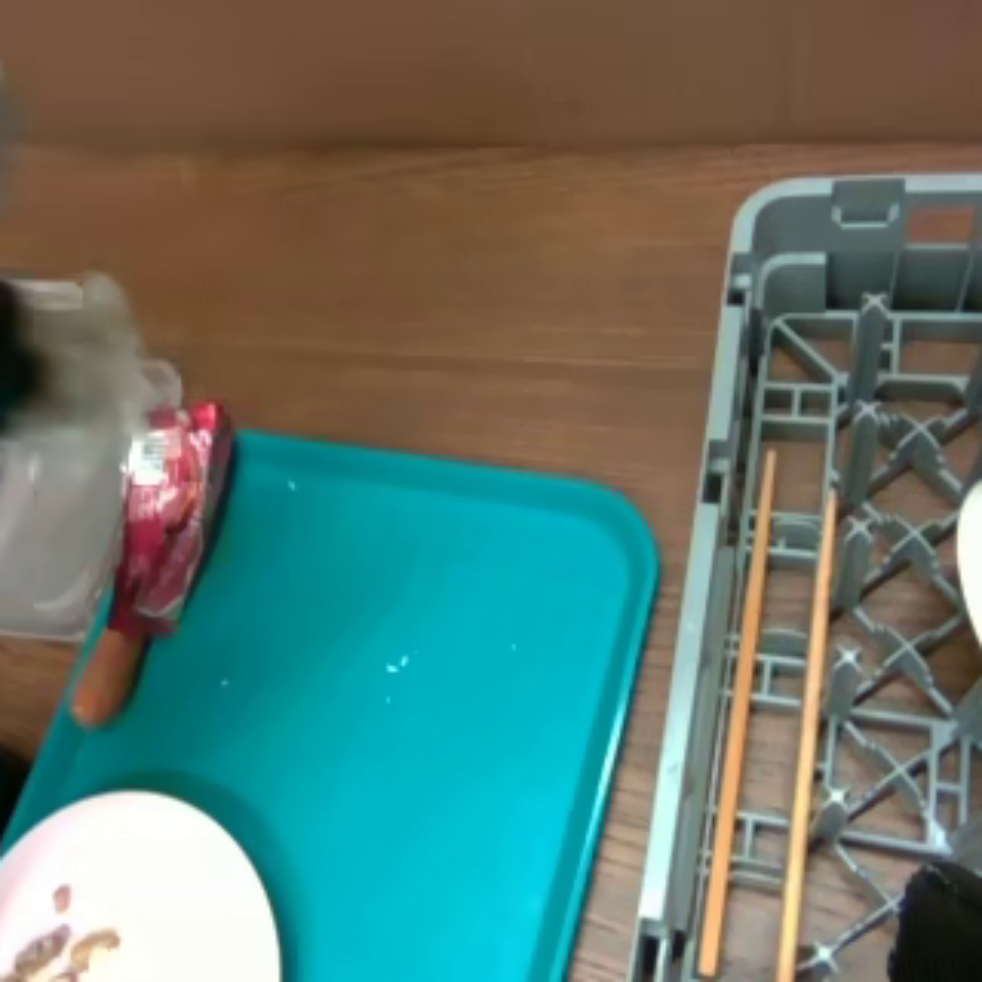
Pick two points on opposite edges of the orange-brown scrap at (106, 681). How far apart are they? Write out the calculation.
Actual size ≈ 5.6 cm
Opposite edges: (85, 726), (131, 632)
Size in pixels = √((131 - 85)² + (726 - 632)²) = 105 px
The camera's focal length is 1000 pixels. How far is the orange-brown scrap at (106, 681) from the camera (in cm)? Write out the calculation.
Depth = focal length × actual size / size in pixels = 1000 × 5.6 / 105 = 53.3 cm
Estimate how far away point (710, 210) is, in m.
0.58
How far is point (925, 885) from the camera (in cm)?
9.0
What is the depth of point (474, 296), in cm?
60.3
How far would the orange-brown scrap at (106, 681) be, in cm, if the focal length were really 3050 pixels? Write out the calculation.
Depth = focal length × actual size / size in pixels = 3050 × 5.6 / 105 = 162.7 cm
